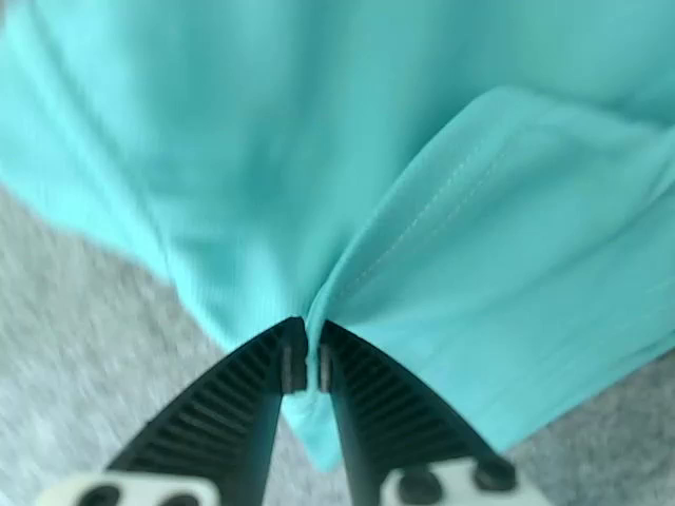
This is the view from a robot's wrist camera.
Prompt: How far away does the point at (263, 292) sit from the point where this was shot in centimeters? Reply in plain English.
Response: Judging by eye, the point at (263, 292) is 14 cm from the camera.

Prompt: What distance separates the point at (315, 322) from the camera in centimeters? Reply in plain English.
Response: The depth at the point at (315, 322) is 14 cm.

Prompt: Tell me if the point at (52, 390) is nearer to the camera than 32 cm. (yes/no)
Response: Yes.

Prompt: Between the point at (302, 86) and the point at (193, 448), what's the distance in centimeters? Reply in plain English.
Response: The distance separating the point at (302, 86) and the point at (193, 448) is roughly 9 cm.

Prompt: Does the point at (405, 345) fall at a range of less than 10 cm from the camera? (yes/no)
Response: No.

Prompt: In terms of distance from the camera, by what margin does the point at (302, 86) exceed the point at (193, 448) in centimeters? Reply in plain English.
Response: The range offset of the point at (302, 86) beyond the point at (193, 448) is 4 cm.

